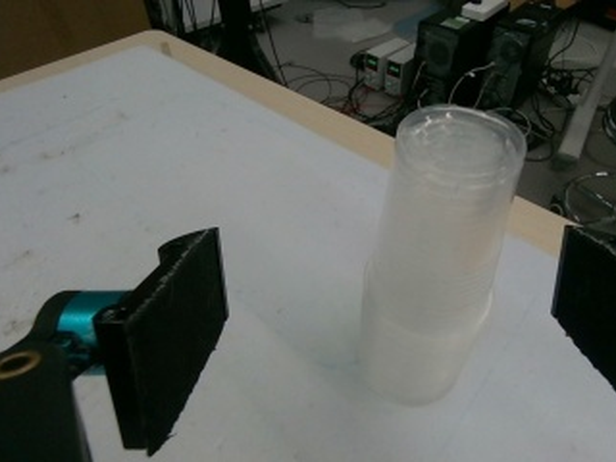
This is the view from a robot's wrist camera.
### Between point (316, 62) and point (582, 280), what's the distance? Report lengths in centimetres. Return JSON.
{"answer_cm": 216.1}

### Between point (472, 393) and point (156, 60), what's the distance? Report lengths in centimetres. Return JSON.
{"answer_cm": 60.6}

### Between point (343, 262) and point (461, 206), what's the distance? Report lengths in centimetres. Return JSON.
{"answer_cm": 20.2}

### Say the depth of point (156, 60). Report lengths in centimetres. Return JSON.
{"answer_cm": 63.1}

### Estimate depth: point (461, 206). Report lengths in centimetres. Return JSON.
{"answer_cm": 15.6}

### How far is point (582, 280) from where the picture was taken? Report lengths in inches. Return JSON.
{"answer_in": 3.4}

